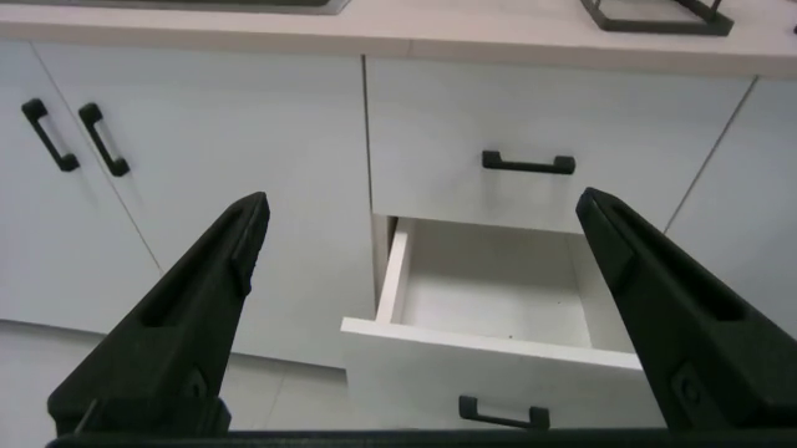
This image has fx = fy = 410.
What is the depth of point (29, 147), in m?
0.562
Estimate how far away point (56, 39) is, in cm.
43.6
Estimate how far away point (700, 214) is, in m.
0.490
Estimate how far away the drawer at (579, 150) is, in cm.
45.9
